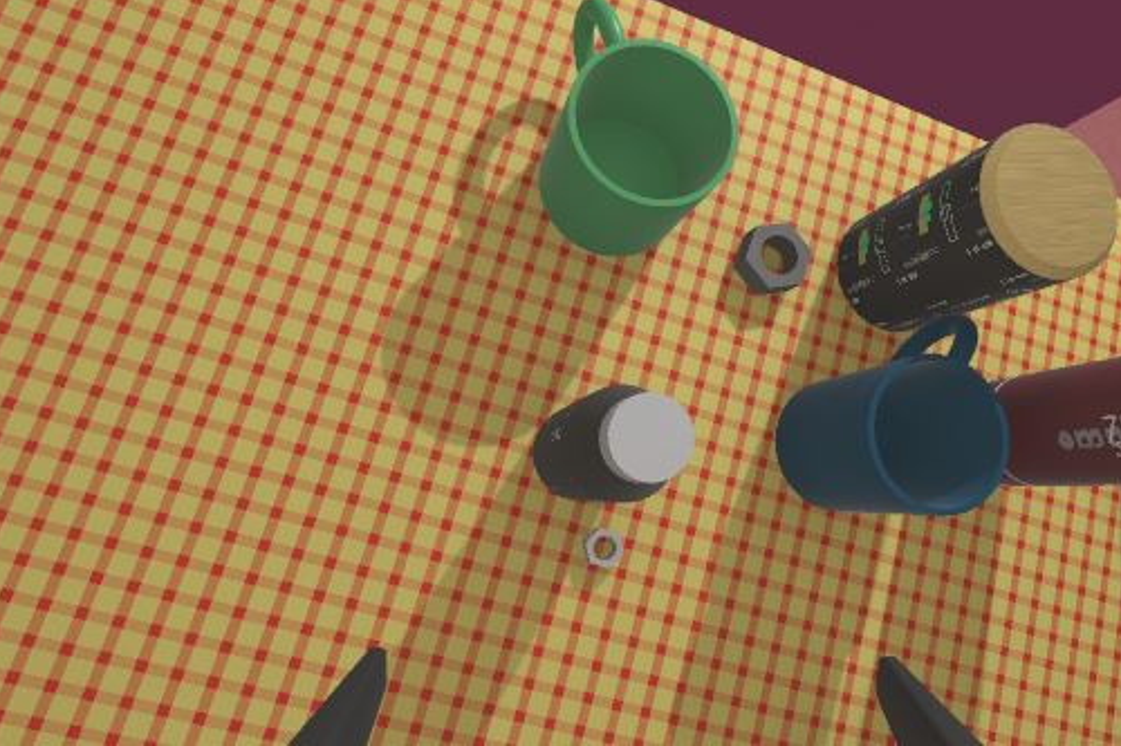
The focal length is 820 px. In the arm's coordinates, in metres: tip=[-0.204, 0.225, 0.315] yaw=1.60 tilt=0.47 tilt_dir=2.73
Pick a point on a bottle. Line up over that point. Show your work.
Bottle: at (613, 444)
Where the gripper would land: (501, 566)
Offset right in the image: about 0.021 m
Offset up in the image: about 0.049 m
Image right, in the arm's axes = (cos(yaw), sin(yaw)) = (cos(1.60), sin(1.60)) = (-0.029, 1.000)
Image up, in the arm's axes = (-sin(yaw), cos(yaw)) = (-1.000, -0.029)
Move = offset right * image right + offset up * image up = 0.021 * (-0.029, 1.000) + 0.049 * (-1.000, -0.029) = (-0.050, 0.020) m
Goal = tip + move = (-0.204, 0.225) + (-0.050, 0.020) = (-0.254, 0.245) m
Length of the move = sqrt((-0.050)^2 + 0.020^2) = 0.054 m
Already lined up (within 0.02 m)? 0.054 >= 0.02, so no
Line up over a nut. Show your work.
Nut: at (590, 547)
Where the gripper would land: (501, 566)
Offset right in the image: about 0.039 m
Offset up in the image: about 0.010 m
Image right, in the arm's axes = (cos(yaw), sin(yaw)) = (cos(1.60), sin(1.60)) = (-0.029, 1.000)
Image up, in the arm's axes = (-sin(yaw), cos(yaw)) = (-1.000, -0.029)
Move = offset right * image right + offset up * image up = 0.039 * (-0.029, 1.000) + 0.010 * (-1.000, -0.029) = (-0.011, 0.039) m
Goal = tip + move = (-0.204, 0.225) + (-0.011, 0.039) = (-0.215, 0.264) m
Length of the move = sqrt((-0.011)^2 + 0.039^2) = 0.041 m
Already lined up (within 0.02 m)? 0.041 >= 0.02, so no
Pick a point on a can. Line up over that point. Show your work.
Can: at (980, 231)
Where the gripper would land: (501, 566)
Offset right in the image: about 0.171 m
Offset up in the image: about 0.140 m
Image right, in the arm's axes = (cos(yaw), sin(yaw)) = (cos(1.60), sin(1.60)) = (-0.029, 1.000)
Image up, in the arm's axes = (-sin(yaw), cos(yaw)) = (-1.000, -0.029)
Move = offset right * image right + offset up * image up = 0.171 * (-0.029, 1.000) + 0.140 * (-1.000, -0.029) = (-0.145, 0.167) m
Goal = tip + move = (-0.204, 0.225) + (-0.145, 0.167) = (-0.349, 0.392) m
Length of the move = sqrt((-0.145)^2 + 0.167^2) = 0.221 m
Already lined up (within 0.02 m)? 0.221 >= 0.02, so no
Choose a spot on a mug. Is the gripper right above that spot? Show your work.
Mug: at (915, 431)
Where the gripper would land: (501, 566)
Offset right in the image: about 0.196 m
Offset up in the image: about 0.068 m
Image right, in the arm's axes = (cos(yaw), sin(yaw)) = (cos(1.60), sin(1.60)) = (-0.029, 1.000)
Image up, in the arm's axes = (-sin(yaw), cos(yaw)) = (-1.000, -0.029)
Move = offset right * image right + offset up * image up = 0.196 * (-0.029, 1.000) + 0.068 * (-1.000, -0.029) = (-0.074, 0.194) m
Goal = tip + move = (-0.204, 0.225) + (-0.074, 0.194) = (-0.278, 0.419) m
Length of the move = sqrt((-0.074)^2 + 0.194^2) = 0.208 m
Lined up (within 0.02 m)? 0.208 >= 0.02, so no
